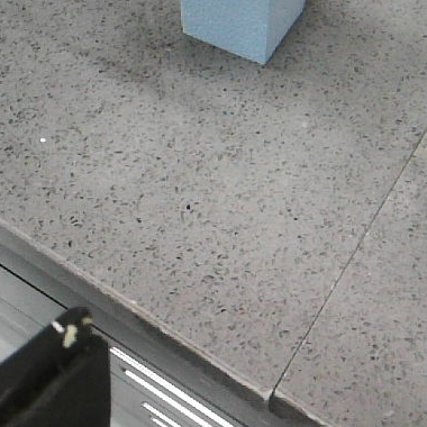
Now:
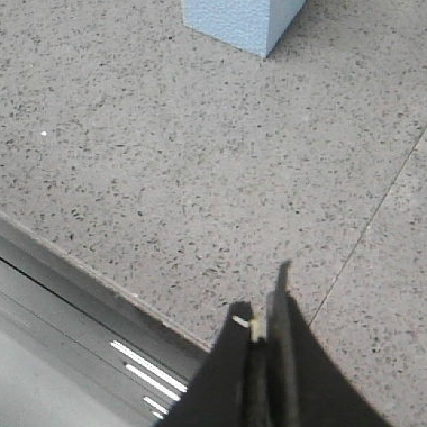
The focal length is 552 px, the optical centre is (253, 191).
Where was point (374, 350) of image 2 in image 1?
[373, 357]
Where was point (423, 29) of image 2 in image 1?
[421, 36]
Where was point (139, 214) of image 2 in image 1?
[138, 220]
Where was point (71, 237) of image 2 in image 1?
[69, 244]
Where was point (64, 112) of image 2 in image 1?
[63, 119]
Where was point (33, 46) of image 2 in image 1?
[32, 53]
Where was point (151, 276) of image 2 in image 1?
[149, 283]
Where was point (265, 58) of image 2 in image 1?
[264, 65]
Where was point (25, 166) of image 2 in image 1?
[24, 173]
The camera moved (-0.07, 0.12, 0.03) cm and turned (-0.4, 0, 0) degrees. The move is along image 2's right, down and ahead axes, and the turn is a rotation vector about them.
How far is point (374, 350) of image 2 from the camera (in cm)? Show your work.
In image 1: (373, 357)
Lens distortion: small
Without the rotation = (373, 357) rotated by (0.4, 0, 0) degrees = (373, 353)
Parallax in y = 353 - 350 = 3 px, too small to triangulate
Estimated depth ≈ 25.5 cm
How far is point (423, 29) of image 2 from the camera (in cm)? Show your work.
In image 1: (421, 36)
Lens distortion: small
Without the rotation = (421, 36) rotated by (0.4, 0, 0) degrees = (421, 32)
Parallax in y = 32 - 29 = 3 px, too small to triangulate
Estimated depth ≈ 36.9 cm
